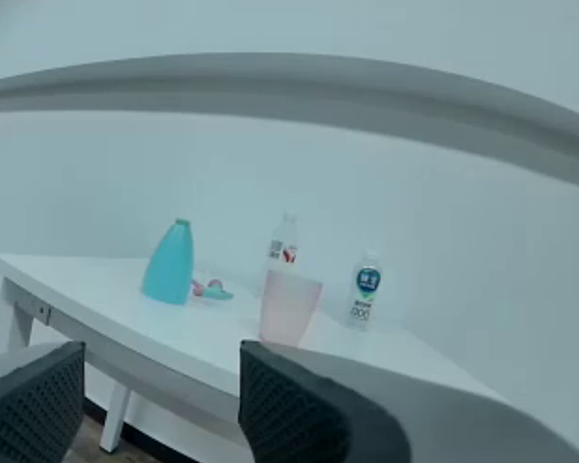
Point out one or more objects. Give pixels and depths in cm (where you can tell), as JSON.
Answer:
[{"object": "white table", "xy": [94, 291], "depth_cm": 34.5}, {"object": "clear bottle", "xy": [280, 238]}, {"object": "long wall shelf", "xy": [317, 89], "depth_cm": 99.1}, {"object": "small labelled bottle", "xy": [368, 295], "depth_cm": 65.9}]

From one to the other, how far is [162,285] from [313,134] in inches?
29.56

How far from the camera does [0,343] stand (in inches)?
11.85

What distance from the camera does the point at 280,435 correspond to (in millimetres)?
83

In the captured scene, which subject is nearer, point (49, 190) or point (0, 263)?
point (0, 263)

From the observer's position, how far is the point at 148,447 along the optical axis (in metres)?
0.849

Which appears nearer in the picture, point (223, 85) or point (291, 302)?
point (291, 302)

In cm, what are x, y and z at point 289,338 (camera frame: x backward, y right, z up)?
(-39.4, 0.5, -14.5)

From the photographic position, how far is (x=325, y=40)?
838mm

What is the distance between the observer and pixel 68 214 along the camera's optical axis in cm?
97.2

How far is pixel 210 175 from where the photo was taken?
0.974 meters

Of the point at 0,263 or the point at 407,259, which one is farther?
the point at 407,259

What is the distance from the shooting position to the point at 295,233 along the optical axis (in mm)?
718

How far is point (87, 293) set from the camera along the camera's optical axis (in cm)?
32.4

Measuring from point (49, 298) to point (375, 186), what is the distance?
3.023 ft

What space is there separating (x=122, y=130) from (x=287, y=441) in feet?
4.105

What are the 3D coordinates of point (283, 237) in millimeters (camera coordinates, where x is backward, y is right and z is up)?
(-707, -13, -14)

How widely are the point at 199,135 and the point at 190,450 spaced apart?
116.5 cm
